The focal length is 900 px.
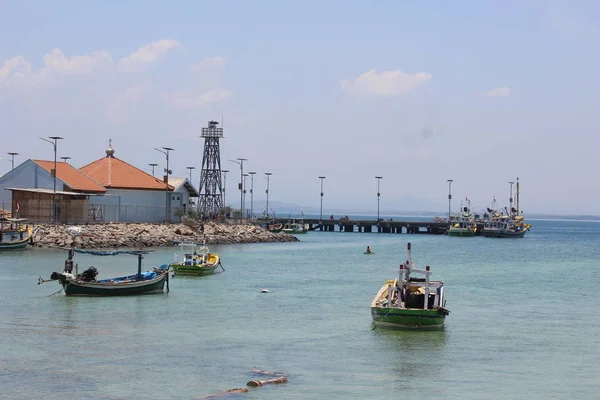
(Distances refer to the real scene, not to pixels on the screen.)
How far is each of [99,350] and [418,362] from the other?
9982mm

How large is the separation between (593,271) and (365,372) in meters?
50.1

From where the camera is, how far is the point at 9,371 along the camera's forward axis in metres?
24.9

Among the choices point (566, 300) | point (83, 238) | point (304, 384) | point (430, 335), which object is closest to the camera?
point (304, 384)

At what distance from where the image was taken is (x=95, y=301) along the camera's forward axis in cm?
4022

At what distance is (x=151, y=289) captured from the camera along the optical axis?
144ft

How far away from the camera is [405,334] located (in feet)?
107

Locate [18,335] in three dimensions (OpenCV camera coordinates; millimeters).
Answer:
(-9622, 4631, 30672)

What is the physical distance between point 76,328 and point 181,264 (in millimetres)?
23363

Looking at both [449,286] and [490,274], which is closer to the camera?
[449,286]

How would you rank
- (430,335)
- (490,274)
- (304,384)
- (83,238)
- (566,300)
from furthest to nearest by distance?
(83,238) > (490,274) > (566,300) > (430,335) > (304,384)

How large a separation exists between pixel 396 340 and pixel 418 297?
3536 millimetres

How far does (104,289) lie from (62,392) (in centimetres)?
1910

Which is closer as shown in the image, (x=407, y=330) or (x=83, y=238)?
(x=407, y=330)

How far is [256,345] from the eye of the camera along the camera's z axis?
30062 mm

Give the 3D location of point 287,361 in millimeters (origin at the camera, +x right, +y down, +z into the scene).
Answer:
(-380, 4910, 27281)

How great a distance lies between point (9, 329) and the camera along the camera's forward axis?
105 feet

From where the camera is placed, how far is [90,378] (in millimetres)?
24234

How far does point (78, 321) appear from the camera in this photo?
112ft

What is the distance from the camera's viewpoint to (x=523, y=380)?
2572 cm

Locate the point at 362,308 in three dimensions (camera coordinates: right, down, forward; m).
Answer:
(2.85, 4.95, 40.97)

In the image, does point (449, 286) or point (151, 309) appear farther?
point (449, 286)

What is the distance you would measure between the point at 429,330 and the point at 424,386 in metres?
8.96
